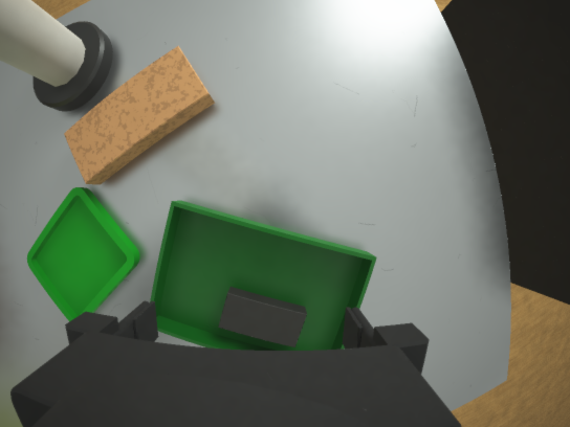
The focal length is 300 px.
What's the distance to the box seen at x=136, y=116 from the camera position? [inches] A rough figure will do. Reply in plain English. The range from the camera to the box seen at x=136, y=116 is 8 inches.
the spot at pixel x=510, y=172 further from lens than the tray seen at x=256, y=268 Yep.
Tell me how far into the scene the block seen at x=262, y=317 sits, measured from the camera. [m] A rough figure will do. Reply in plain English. From where the picture was taken, the block seen at x=262, y=317 is about 0.22 metres away.
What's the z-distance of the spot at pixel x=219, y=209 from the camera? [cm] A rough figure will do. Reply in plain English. The spot at pixel x=219, y=209 has a depth from the camera of 23 centimetres.
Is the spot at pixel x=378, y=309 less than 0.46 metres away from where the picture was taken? Yep.
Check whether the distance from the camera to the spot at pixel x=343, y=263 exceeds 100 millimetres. Yep.
